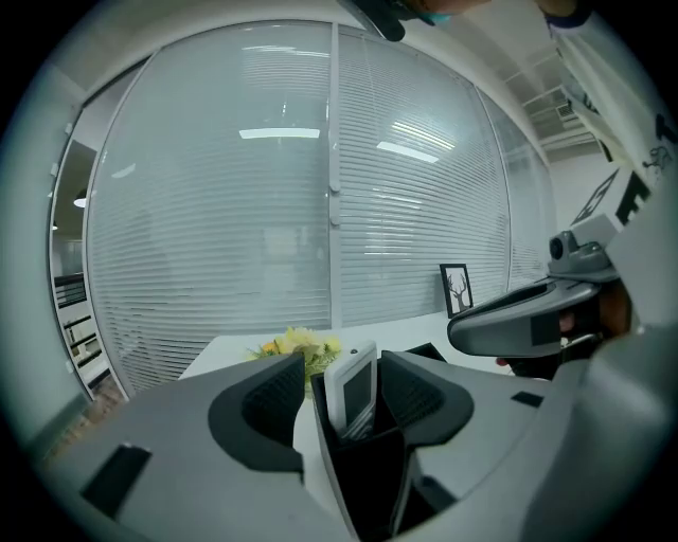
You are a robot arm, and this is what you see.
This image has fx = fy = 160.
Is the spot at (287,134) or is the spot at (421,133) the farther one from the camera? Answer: spot at (421,133)
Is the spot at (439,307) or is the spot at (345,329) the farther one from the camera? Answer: spot at (439,307)
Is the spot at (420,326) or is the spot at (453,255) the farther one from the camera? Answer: spot at (453,255)
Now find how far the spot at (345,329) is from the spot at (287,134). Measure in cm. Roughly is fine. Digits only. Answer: 63
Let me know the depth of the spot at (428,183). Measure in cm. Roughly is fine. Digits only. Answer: 53
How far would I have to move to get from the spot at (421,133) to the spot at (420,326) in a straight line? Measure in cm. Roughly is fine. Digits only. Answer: 76
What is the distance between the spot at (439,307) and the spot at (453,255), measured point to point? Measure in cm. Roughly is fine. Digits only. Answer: 23
